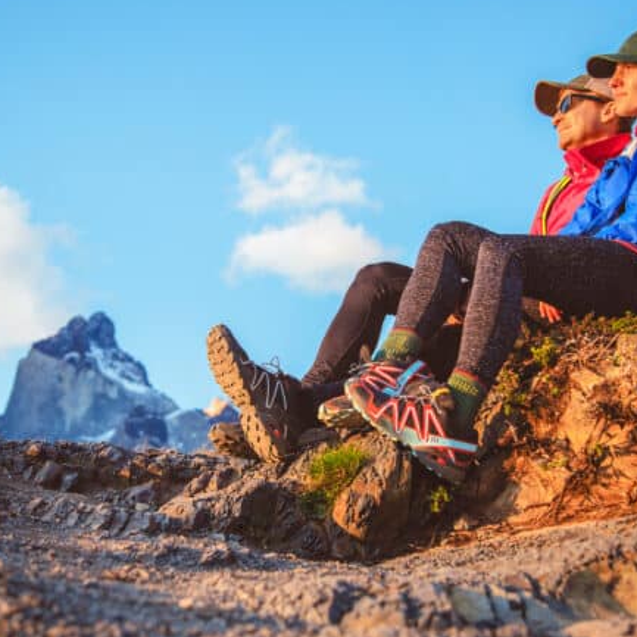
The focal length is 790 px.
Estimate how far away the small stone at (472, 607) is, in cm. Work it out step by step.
Endpoints: (451, 604), (492, 604)
Real size ≈ 13.7 cm
Size in pixels = 492 - 451 = 41 px
Depth = focal length · real size / size in pixels = 790 · 13.7 / 41 = 264.0 cm
